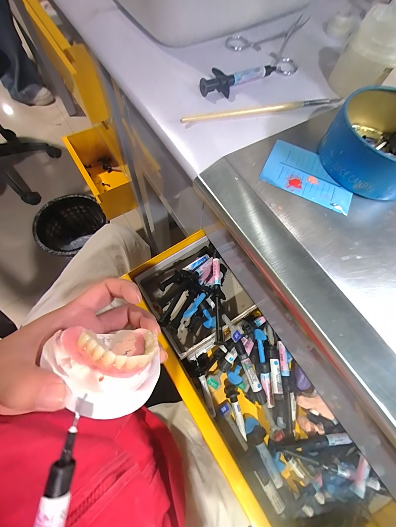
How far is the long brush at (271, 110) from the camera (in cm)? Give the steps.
Edge pixels: (180, 122), (343, 99)
Actual span across the view ~ 17.4 cm
Apparent span = sqrt((343 - 180)**2 + (122 - 99)**2) = 165 px
Focal length ~ 220 px
Depth = focal length * actual span / apparent span = 220 * 17.4 / 165 = 23.2 cm
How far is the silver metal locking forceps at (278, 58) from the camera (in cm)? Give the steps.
Edge pixels: (225, 46), (309, 16)
Actual span across the view ~ 11.6 cm
Apparent span = sqrt((309 - 225)**2 + (46 - 16)**2) = 89 px
Depth = focal length * actual span / apparent span = 220 * 11.6 / 89 = 28.7 cm
